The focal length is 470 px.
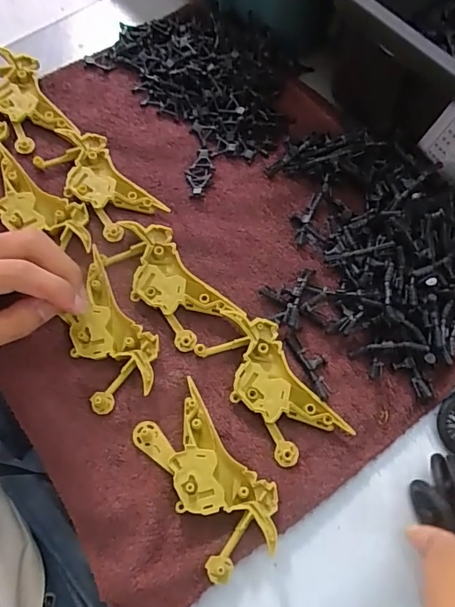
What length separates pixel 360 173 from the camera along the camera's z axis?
35.2 centimetres

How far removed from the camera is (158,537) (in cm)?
26.3

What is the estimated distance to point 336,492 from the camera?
0.285 metres

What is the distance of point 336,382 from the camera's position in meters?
0.305

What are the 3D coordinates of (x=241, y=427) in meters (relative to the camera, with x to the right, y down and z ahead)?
(0.009, 0.077, 0.292)

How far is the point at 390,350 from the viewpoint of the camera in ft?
0.996

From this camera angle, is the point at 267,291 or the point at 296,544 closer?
the point at 296,544

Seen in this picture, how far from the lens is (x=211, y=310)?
315mm

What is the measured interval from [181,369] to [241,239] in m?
0.105

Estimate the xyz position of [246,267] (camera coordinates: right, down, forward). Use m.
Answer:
(0.013, -0.026, 0.334)

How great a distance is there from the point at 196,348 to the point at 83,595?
0.264 metres

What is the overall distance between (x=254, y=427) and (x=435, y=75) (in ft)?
0.832

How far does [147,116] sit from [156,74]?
3.8 centimetres

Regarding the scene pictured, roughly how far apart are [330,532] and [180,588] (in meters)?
0.092

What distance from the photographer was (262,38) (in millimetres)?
389

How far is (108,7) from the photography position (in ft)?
1.432

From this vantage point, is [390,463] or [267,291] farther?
[267,291]

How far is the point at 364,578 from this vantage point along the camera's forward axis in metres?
0.266

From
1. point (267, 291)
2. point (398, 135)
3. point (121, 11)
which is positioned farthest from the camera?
point (121, 11)

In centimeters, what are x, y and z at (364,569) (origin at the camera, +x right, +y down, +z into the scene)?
(7.9, 15.2, 26.7)

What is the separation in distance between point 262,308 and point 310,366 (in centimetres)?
5.3

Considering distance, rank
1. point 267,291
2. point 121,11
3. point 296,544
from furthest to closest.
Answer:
point 121,11
point 267,291
point 296,544

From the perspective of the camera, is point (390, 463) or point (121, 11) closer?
point (390, 463)
